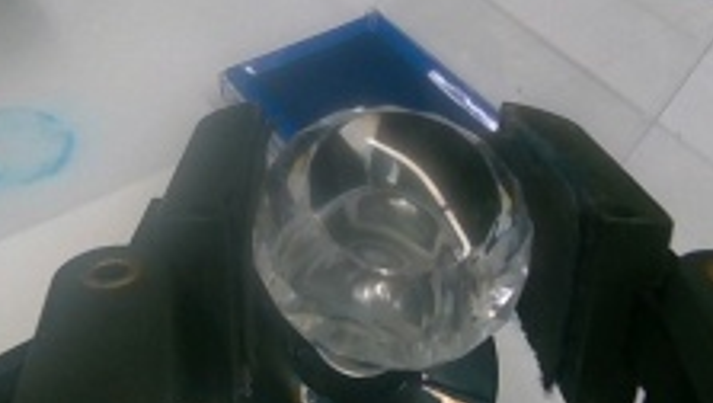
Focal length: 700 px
Let me know the depth of the spot at (84, 75). Give it in mm.

307 mm.

Compute the depth of the spot at (193, 241) in camera coordinates. Give it in mm.

The camera is 76 mm from the spot at (193, 241).

Need depth of the spot at (673, 321) from the camera. Give it in mm.

Looks like 74 mm.

